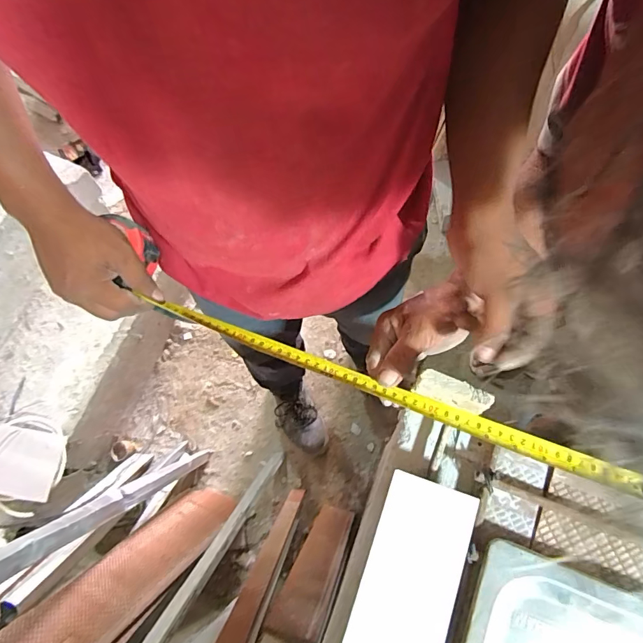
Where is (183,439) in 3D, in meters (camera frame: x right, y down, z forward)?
(-0.400, 0.350, 1.284)

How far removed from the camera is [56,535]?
0.654 meters

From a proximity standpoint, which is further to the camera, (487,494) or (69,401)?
(69,401)

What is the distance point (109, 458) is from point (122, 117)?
1.279 metres

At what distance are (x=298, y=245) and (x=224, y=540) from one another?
2.389 feet

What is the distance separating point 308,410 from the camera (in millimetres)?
1170

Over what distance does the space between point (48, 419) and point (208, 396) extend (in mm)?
395

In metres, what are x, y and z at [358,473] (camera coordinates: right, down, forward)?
(0.107, 0.426, 1.175)

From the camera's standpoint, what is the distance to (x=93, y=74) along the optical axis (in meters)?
0.198

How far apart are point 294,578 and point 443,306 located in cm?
63.8

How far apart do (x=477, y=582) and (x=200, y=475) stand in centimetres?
108.6

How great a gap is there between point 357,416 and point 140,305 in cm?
88.2

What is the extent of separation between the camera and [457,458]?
37.9 centimetres

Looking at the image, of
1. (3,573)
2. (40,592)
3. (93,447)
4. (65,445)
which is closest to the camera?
(3,573)

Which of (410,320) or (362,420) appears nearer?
(410,320)

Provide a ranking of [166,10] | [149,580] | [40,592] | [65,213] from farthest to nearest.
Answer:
[149,580]
[40,592]
[65,213]
[166,10]

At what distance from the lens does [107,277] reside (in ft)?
1.377

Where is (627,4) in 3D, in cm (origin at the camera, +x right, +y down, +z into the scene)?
(18.3, -18.9, 24.5)

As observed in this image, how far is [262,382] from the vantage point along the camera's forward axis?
107.7 centimetres

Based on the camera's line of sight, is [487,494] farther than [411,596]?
Yes

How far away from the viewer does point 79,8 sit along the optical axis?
17.3 centimetres

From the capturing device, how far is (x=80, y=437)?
115.3 cm

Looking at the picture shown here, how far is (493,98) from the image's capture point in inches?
11.67
